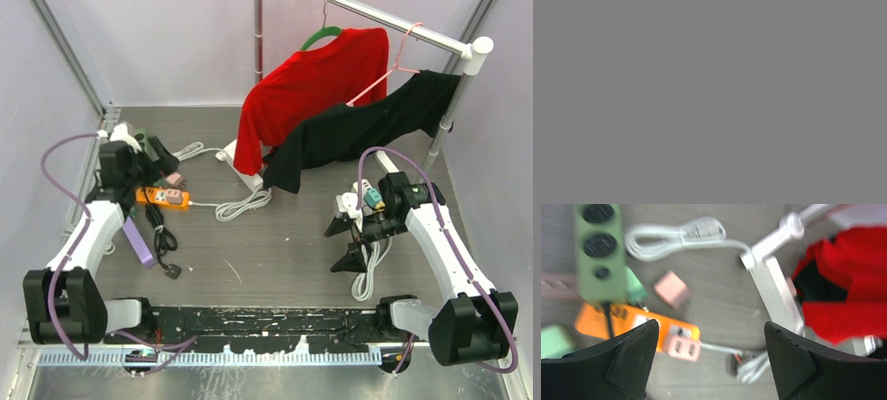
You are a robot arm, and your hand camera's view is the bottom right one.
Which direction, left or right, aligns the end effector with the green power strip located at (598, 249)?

To center on the green power strip located at (598, 249), the arm must translate left.

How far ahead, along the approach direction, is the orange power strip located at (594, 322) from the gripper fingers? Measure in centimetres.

Along the tool axis, the orange power strip located at (594, 322) sits beyond the tool tip by 3.9 cm.

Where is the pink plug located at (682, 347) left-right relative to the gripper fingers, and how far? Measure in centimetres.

The side offset from the fingertips to the pink plug located at (682, 347) works out to 3.7 cm left.

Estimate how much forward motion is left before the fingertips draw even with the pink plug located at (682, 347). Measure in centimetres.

Counting only the direction the gripper points, the pink plug located at (682, 347) is ahead of the jaw tips by 1.7 cm.

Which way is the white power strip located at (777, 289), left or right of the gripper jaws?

The white power strip located at (777, 289) is positioned to the gripper's right.

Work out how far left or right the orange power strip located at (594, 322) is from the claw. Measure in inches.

The left/right gap between the gripper fingers and the orange power strip located at (594, 322) measures 5.8 in left.

